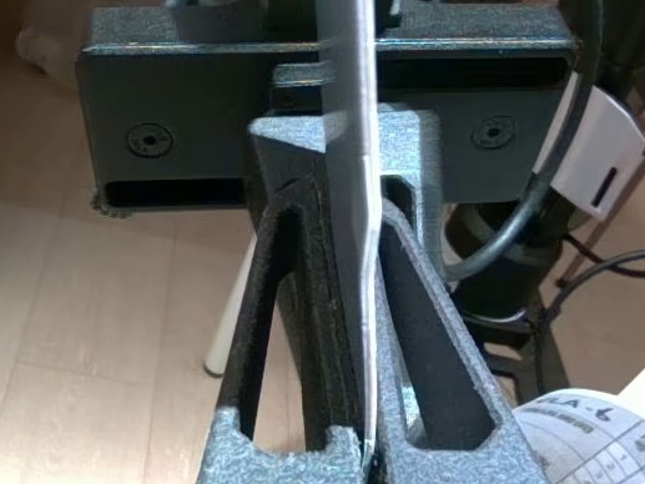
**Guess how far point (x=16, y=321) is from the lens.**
44.2 inches

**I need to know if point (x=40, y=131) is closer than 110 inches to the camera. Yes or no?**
yes

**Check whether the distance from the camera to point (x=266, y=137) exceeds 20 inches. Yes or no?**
no

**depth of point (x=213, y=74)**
6.9 inches

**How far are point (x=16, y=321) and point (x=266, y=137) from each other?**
41.7 inches

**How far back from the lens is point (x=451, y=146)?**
7.7 inches

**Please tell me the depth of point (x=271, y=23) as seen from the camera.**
7.0 inches

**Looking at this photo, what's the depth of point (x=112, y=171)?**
7.3 inches

